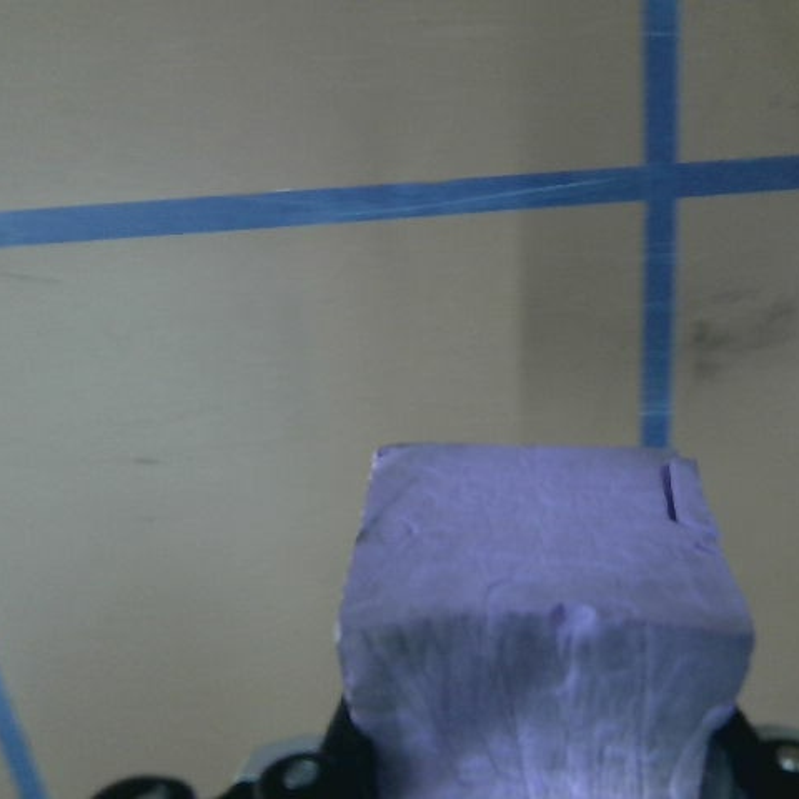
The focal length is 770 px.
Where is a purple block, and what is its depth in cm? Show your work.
Location: (538, 583)
Edges: (338, 621), (751, 621)
Size in the image = 751 − 338 = 413 px
Actual size ≈ 5.7 cm
Distance from the camera = focal length × actual size / size in the image = 770 × 5.7 / 413 = 10.6 cm
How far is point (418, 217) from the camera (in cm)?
22.5
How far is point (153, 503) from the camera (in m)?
0.256
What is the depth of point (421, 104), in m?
0.212
